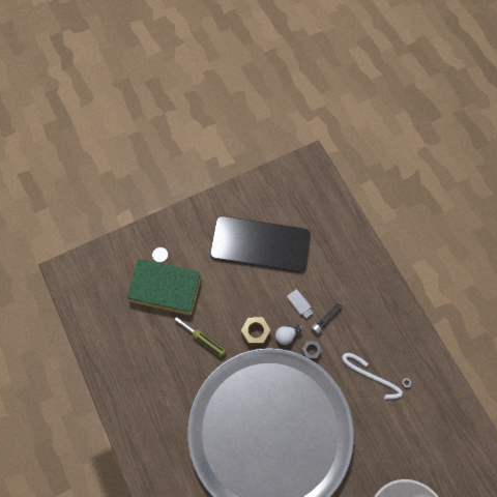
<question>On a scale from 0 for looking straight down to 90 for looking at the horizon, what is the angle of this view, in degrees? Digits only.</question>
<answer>20</answer>
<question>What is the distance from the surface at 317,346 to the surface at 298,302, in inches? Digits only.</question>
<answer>2.9</answer>
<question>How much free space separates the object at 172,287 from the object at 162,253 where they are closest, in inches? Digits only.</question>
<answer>0.3</answer>
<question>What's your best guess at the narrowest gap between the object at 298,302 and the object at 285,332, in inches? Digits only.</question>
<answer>0.7</answer>
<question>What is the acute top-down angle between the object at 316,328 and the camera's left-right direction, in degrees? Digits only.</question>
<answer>45</answer>
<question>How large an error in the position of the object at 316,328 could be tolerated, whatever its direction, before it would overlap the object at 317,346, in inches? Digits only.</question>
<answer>0.5</answer>
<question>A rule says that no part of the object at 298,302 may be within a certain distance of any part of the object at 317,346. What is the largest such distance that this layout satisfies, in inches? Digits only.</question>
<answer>1.4</answer>
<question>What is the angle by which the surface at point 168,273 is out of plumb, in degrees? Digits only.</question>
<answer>90</answer>
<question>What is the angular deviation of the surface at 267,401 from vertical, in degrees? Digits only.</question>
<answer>90</answer>
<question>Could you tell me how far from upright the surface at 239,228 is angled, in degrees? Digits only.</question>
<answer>90</answer>
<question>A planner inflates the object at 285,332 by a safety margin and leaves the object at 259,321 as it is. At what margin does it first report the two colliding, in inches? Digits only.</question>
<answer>0.4</answer>
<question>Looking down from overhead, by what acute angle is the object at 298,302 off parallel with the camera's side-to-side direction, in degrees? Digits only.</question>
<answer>53</answer>
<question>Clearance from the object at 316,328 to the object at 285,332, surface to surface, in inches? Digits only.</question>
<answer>0.6</answer>
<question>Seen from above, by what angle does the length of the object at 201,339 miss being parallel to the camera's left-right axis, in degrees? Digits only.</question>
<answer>36</answer>
